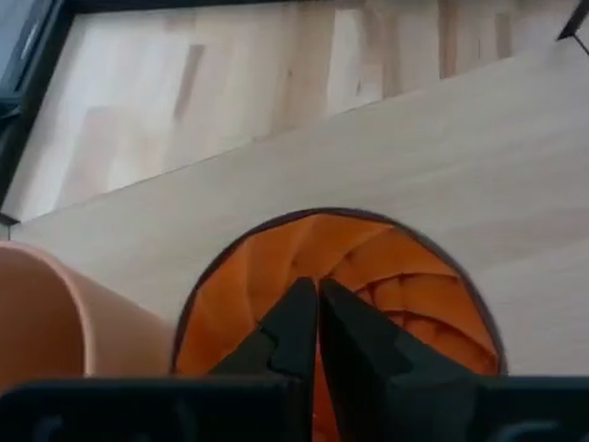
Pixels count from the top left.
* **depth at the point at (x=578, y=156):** 23.2 cm
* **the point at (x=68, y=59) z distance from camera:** 38.2 cm
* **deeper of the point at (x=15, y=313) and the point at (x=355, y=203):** the point at (x=355, y=203)
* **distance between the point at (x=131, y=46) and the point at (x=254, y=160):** 21.3 cm
